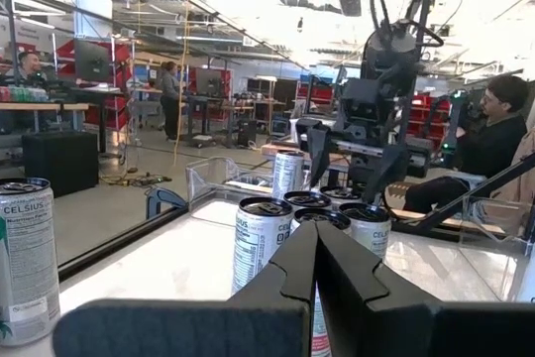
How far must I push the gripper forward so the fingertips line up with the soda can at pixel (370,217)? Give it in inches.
Approximately 7.8in.

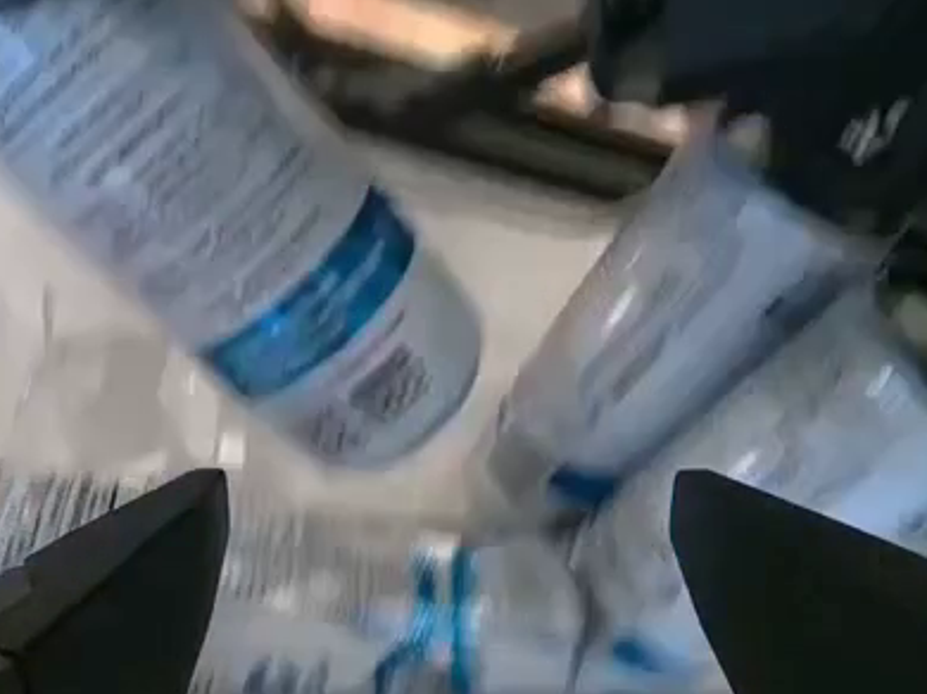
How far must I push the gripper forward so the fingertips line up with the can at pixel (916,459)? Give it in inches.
Approximately 2.1in.

